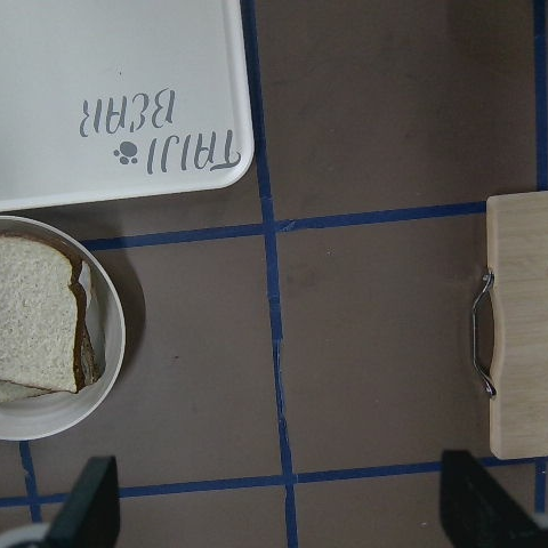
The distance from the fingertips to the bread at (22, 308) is 33 cm.
